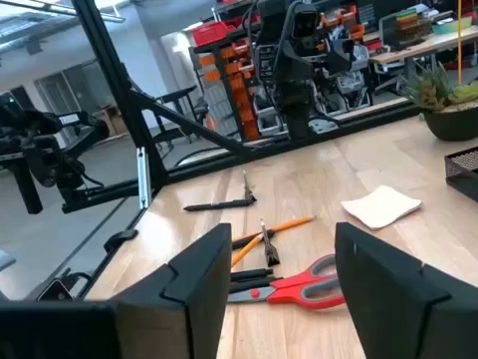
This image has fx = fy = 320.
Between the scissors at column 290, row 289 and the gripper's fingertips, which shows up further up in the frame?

The gripper's fingertips

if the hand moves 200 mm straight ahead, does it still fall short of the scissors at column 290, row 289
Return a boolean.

False

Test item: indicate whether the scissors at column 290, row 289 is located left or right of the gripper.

Right

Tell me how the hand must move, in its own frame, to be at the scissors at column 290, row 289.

Right 31 mm, down 162 mm, forward 171 mm

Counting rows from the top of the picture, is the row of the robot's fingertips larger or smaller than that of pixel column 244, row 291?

Smaller

